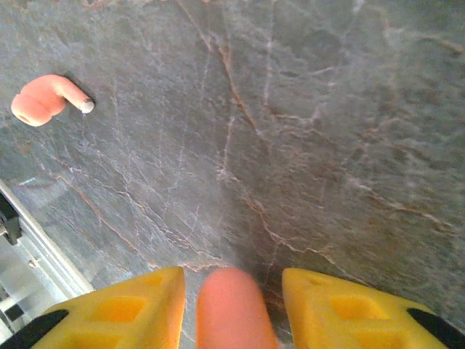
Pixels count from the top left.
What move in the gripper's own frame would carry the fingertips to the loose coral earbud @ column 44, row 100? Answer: Left by 3.0 inches, then up by 1.9 inches, then forward by 1.8 inches.
